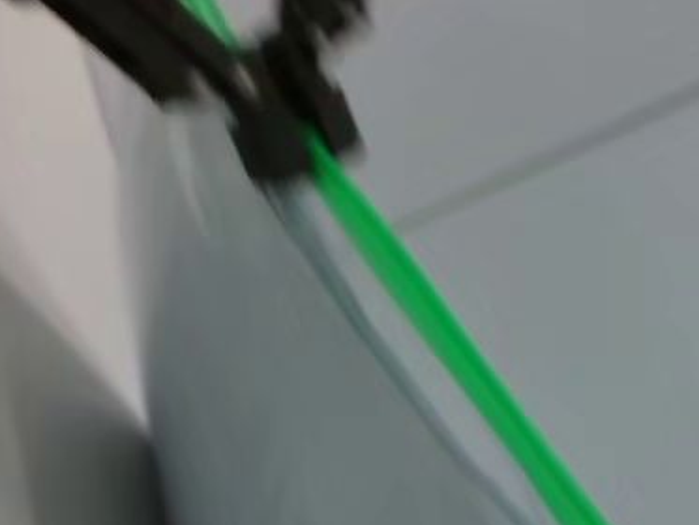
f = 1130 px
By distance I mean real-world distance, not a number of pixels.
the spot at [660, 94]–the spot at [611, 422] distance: 151 mm
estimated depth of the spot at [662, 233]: 473 mm
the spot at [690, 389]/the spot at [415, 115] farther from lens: The spot at [415, 115]
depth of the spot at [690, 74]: 499 mm
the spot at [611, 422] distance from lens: 446 mm
